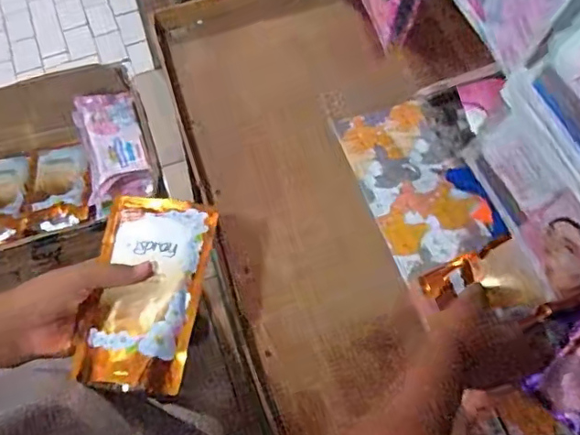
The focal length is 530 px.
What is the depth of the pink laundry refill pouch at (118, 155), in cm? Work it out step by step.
Edge pixels: (83, 95), (104, 217)
Actual span ≈ 19.6 cm
Span in pixels = √((104 − 83)² + (217 − 95)²) = 124 px
Distance = focal length × actual span ÷ span in pixels = 530 × 19.6 ÷ 124 = 83.8 cm
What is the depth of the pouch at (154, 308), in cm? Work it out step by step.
Edge pixels: (164, 198), (122, 391)
Actual span ≈ 18.9 cm
Span in pixels = √((164 − 122)² + (391 − 198)²) = 198 px
Distance = focal length × actual span ÷ span in pixels = 530 × 18.9 ÷ 198 = 50.6 cm
